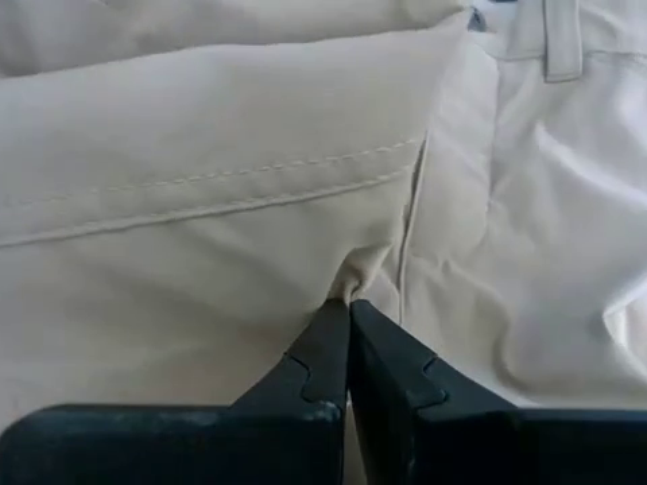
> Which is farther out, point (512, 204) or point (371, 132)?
Point (512, 204)
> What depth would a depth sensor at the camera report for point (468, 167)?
18 cm
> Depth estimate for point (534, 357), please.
14 cm
